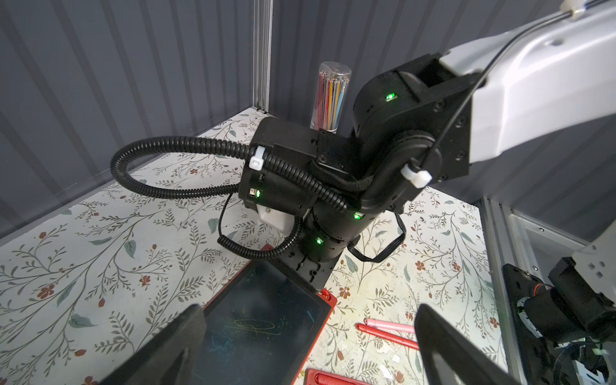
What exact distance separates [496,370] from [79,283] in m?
0.422

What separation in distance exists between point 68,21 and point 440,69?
46.2 centimetres

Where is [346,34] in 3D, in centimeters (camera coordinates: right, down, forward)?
(9.6, -36.1, 52.6)

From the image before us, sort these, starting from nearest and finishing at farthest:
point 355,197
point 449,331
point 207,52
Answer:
point 449,331, point 355,197, point 207,52

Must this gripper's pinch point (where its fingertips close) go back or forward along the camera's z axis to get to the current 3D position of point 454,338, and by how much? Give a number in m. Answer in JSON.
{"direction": "back", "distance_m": 0.023}

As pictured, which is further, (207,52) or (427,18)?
(207,52)

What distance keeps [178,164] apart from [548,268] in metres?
0.807

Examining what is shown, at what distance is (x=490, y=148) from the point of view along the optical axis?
12.1 cm

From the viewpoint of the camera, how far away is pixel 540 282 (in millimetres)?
410

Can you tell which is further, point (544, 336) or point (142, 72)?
point (142, 72)

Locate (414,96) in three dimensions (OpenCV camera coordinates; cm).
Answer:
(6.2, -5.2, 12.5)

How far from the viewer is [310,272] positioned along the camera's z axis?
0.769 ft

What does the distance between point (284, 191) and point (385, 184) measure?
71mm

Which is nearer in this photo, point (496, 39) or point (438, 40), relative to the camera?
point (496, 39)

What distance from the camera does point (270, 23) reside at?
59.3 cm

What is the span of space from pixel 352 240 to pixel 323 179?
84 mm

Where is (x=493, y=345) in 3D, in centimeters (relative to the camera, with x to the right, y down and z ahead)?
(28.3, 21.9, 32.8)

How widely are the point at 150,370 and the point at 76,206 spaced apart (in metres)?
0.441

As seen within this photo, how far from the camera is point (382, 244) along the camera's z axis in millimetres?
416

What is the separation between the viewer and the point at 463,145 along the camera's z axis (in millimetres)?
121

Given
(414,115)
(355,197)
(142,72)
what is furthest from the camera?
(142,72)

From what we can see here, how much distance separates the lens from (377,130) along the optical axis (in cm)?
12.5

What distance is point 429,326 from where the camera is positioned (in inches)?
3.30

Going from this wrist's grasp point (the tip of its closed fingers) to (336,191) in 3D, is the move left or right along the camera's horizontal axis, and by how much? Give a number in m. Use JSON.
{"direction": "right", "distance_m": 0.020}

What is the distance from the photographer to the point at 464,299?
37.0 cm

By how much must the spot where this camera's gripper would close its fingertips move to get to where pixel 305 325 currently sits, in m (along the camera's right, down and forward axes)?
(-0.003, 0.122, 0.202)

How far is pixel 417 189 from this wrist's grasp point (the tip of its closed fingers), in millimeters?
95
